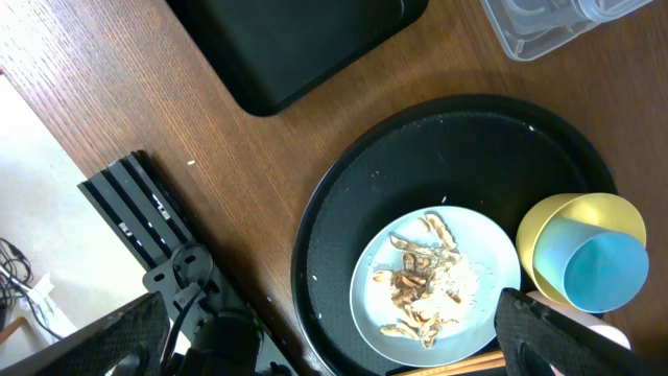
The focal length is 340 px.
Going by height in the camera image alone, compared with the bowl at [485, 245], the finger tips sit lower.
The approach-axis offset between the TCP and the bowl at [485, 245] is 23.5 cm.
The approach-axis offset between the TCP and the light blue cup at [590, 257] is 19.5 cm.
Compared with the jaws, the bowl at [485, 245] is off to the right.
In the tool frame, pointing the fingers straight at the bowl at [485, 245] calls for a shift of 16.5 cm right and 14.6 cm down.
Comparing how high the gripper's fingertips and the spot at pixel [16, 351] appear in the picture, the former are higher.
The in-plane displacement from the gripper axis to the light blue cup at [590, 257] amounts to 24.9 cm right and 13.1 cm down.
